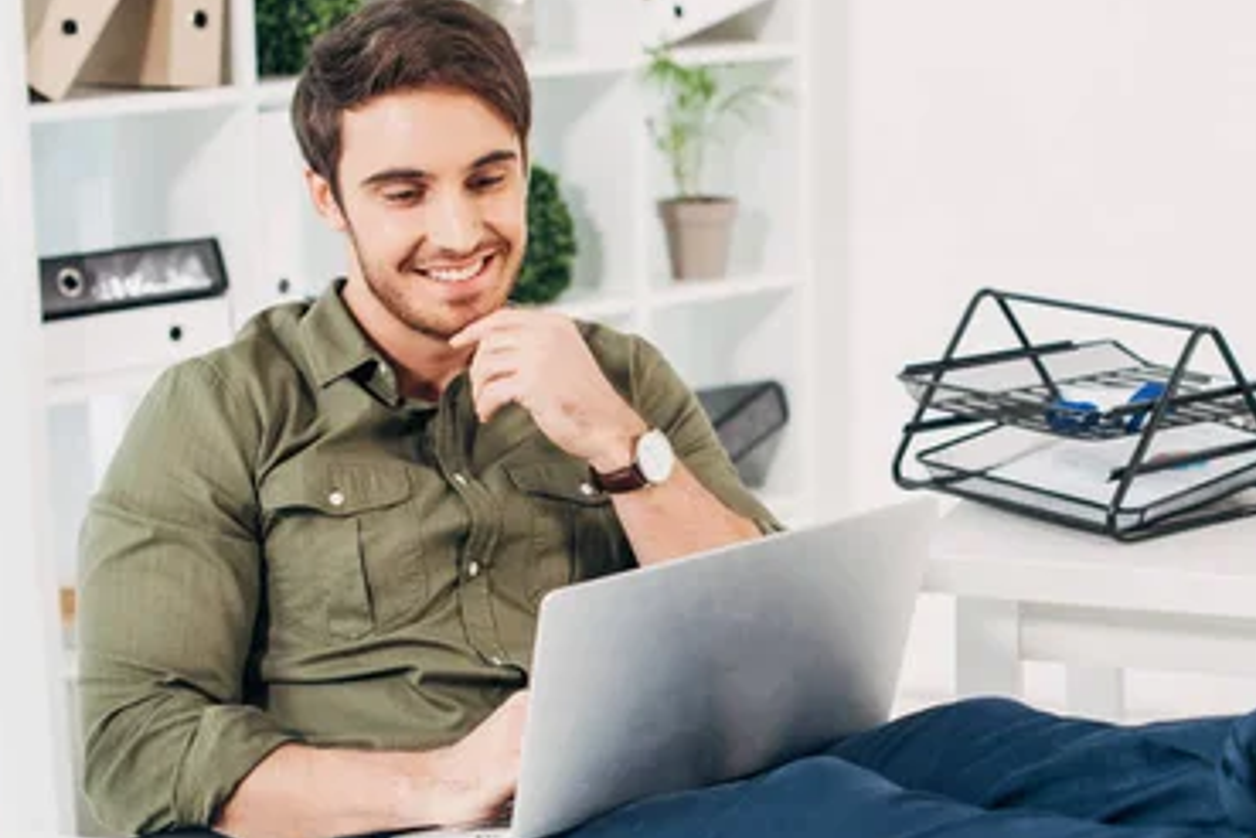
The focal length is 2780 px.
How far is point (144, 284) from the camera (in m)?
3.393
